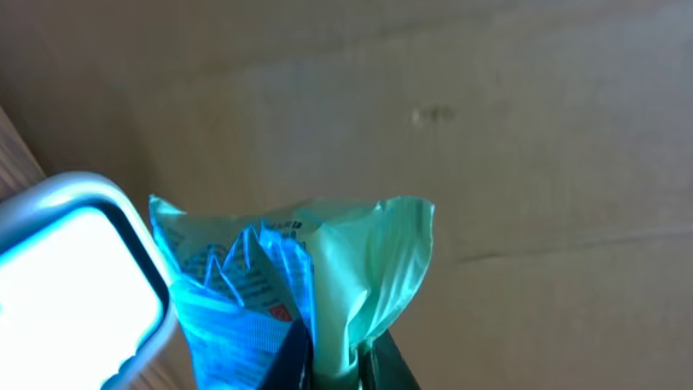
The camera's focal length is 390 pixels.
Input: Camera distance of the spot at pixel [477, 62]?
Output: I'd estimate 0.196m.
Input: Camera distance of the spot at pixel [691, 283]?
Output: I'd estimate 0.241m.
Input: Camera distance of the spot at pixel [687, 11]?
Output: I'd estimate 0.178m.
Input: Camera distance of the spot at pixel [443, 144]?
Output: I'd estimate 0.217m.
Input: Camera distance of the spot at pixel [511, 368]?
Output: I'd estimate 0.295m.
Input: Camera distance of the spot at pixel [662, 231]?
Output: I'd estimate 0.229m.
